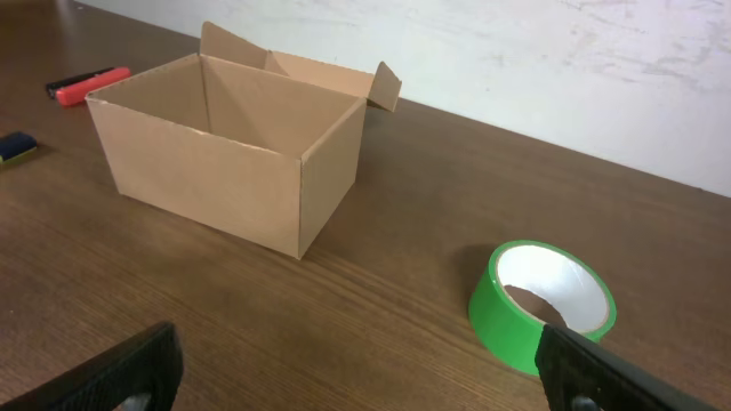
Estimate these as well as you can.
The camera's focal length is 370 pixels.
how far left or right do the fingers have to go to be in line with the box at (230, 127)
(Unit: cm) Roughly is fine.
left by 16cm
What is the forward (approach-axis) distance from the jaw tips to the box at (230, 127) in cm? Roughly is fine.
36cm
